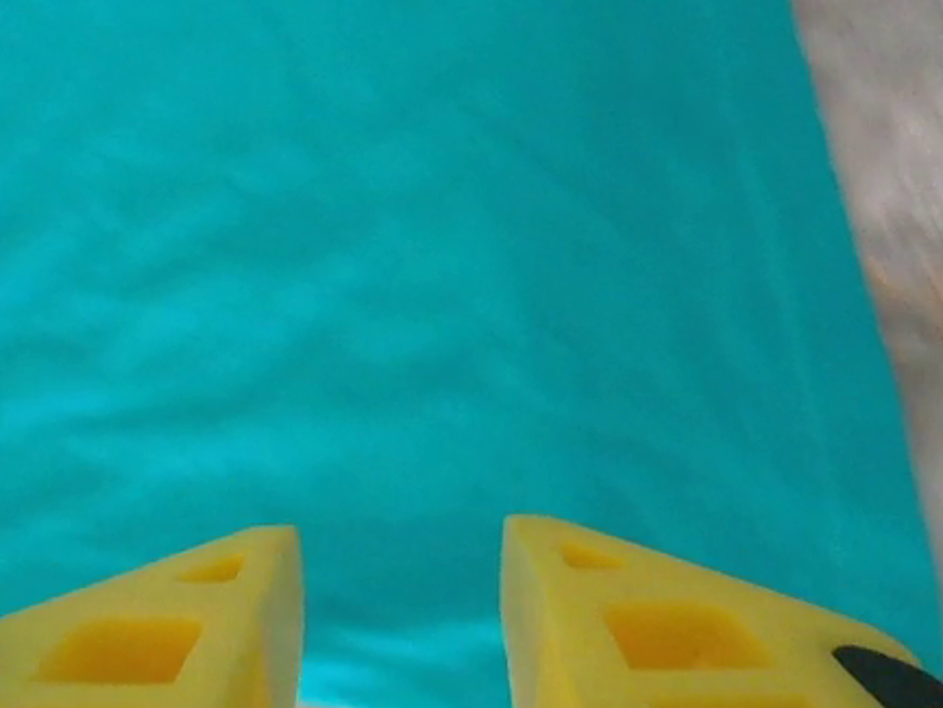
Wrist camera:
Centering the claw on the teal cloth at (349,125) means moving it 0.5 inches to the left and 0.0 inches up.
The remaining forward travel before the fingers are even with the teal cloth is 6.1 inches.
